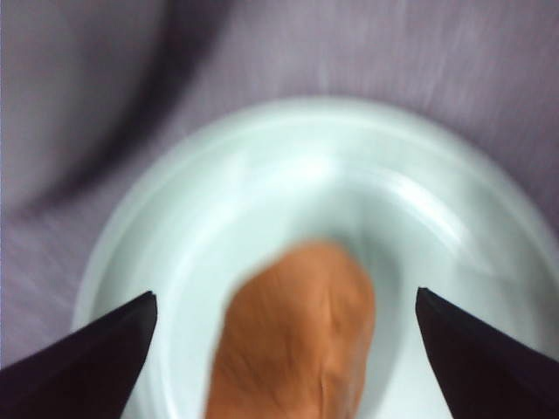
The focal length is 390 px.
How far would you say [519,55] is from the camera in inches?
6.99

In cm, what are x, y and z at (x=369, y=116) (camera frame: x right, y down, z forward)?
(3.3, -3.8, 16.2)

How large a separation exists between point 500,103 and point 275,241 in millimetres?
118

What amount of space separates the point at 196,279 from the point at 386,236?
9.2 cm

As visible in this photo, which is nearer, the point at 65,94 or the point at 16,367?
the point at 16,367

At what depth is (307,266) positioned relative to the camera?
128 millimetres

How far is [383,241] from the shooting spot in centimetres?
17.3

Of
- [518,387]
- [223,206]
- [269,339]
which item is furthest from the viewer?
[223,206]

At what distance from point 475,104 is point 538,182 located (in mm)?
43

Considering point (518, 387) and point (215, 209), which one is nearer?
point (518, 387)

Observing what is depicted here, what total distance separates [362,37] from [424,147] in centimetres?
7.5

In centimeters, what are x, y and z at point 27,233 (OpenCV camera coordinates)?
(-14.8, 1.4, 22.6)

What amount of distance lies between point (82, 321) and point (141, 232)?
46 mm

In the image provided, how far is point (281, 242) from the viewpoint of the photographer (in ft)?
0.604

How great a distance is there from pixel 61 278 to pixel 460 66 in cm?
22.9

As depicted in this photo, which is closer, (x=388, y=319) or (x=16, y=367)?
(x=16, y=367)

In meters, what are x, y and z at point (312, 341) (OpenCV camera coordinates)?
(0.007, 0.040, 0.117)

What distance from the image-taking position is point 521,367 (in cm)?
8.0

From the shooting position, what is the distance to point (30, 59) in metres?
0.145

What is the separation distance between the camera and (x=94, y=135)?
188 mm

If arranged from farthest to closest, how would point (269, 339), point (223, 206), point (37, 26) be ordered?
point (223, 206) → point (37, 26) → point (269, 339)

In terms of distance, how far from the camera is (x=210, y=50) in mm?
219

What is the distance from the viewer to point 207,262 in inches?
7.50
